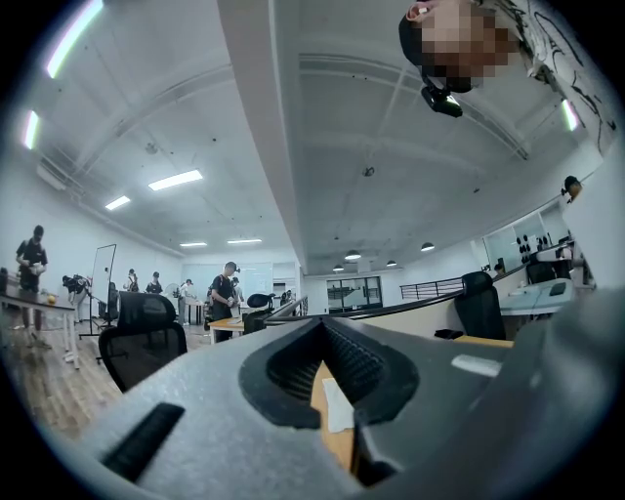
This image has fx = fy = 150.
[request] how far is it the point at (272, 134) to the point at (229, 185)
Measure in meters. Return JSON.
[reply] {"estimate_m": 2.974}
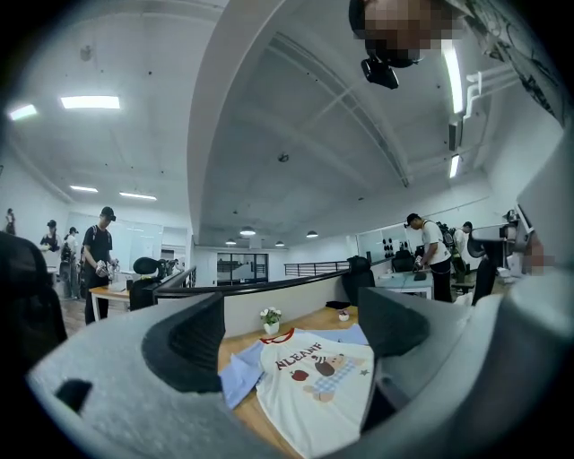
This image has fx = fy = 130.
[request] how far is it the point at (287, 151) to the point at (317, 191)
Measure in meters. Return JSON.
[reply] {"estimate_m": 2.021}
